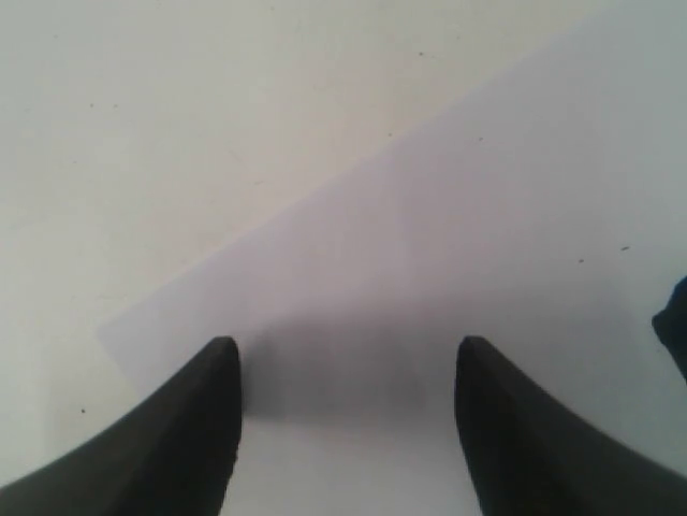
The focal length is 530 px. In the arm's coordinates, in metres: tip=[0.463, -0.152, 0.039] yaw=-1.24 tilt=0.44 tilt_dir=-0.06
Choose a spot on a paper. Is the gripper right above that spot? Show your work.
Paper: at (483, 246)
Going straight down, the gripper lands at: (339, 364)
Offset right in the picture ≈ 0.038 m
Offset up in the picture ≈ 0.030 m
Picture right, in the arm's axes = (cos(yaw), sin(yaw)) = (cos(-1.24), sin(-1.24)) = (0.325, -0.946)
Picture up, in the arm's axes = (-sin(yaw), cos(yaw)) = (0.946, 0.325)
Move = offset right * picture right + offset up * picture up = 0.038 * (0.325, -0.946) + 0.030 * (0.946, 0.325) = (0.041, -0.026) m
Target = tip + move = (0.463, -0.152) + (0.041, -0.026) = (0.504, -0.178) m
Distance to move = sqrt(0.041^2 + (-0.026)^2) = 0.049 m
Lined up (within 0.02 m)? 0.049 >= 0.02, so no
